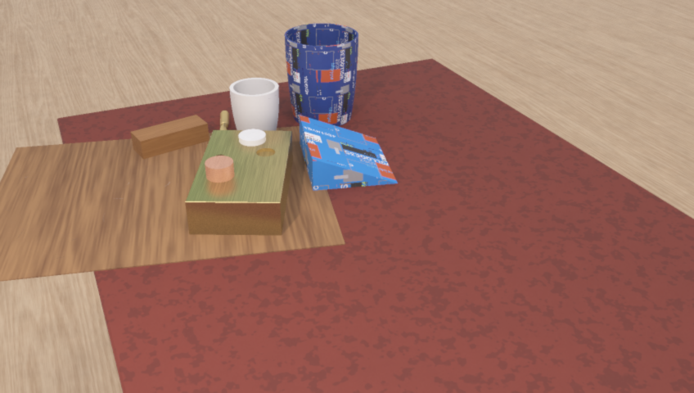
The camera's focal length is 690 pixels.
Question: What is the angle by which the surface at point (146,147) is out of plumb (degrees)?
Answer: 0

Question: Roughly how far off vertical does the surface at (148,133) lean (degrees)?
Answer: 90

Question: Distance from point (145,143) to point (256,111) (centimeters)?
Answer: 13

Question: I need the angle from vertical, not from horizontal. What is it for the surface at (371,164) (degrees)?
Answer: 68

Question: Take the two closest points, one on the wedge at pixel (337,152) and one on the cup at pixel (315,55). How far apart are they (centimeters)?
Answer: 3

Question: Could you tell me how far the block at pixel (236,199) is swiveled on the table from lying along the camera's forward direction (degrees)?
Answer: 0

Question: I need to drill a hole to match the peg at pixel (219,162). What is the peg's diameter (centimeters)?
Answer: 3

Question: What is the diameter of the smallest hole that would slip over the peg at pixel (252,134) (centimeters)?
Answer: 3

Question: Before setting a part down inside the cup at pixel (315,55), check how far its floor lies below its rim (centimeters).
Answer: 10

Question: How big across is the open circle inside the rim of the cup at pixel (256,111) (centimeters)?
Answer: 5

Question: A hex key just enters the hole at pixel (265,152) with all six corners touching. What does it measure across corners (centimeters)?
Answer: 2

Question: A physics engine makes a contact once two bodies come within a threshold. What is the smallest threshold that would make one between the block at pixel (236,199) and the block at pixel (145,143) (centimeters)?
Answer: 5

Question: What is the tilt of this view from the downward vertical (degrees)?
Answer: 59

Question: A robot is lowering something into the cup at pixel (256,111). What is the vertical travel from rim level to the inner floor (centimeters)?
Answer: 6

